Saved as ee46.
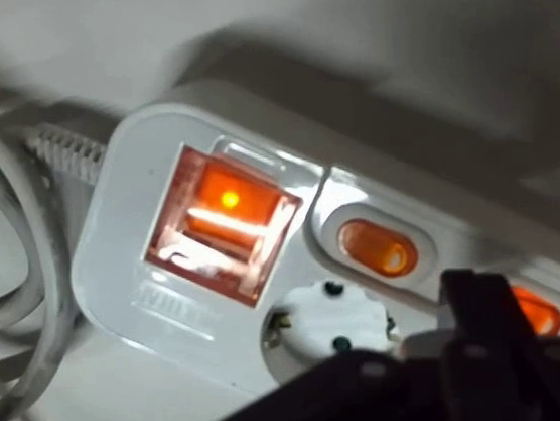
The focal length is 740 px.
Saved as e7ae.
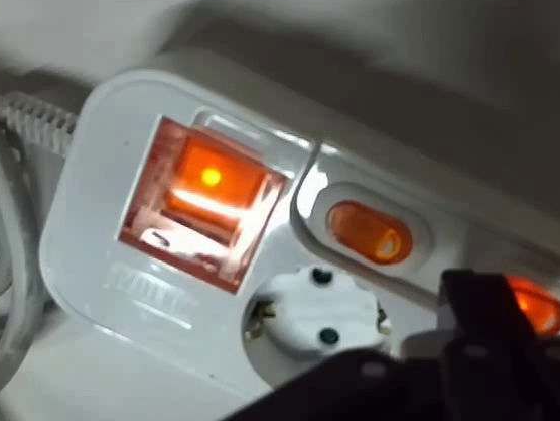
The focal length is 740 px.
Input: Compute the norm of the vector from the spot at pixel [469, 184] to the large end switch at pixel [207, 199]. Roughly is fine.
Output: Just about 7 centimetres.
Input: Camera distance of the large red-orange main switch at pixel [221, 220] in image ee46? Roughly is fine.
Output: I'd estimate 20 centimetres.
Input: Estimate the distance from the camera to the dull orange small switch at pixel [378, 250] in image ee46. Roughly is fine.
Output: Approximately 19 centimetres.
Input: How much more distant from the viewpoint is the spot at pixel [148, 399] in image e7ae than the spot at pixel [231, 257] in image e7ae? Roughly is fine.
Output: 7 centimetres behind.
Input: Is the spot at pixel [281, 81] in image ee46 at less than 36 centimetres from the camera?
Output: yes
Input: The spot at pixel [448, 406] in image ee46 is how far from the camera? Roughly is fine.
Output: Estimated at 10 centimetres.
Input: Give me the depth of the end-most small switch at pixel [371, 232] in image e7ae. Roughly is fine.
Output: Depth: 18 centimetres.
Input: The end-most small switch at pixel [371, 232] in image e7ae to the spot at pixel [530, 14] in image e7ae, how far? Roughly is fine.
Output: 7 centimetres or so.
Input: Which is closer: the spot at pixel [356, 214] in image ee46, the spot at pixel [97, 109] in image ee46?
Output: It looks like the spot at pixel [356, 214] in image ee46 is nearer.
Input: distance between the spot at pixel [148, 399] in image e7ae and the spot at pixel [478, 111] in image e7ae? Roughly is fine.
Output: Straight line: 14 centimetres.
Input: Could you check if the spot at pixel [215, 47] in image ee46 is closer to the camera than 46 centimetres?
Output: yes
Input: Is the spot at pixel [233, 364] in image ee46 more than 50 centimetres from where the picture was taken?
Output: no
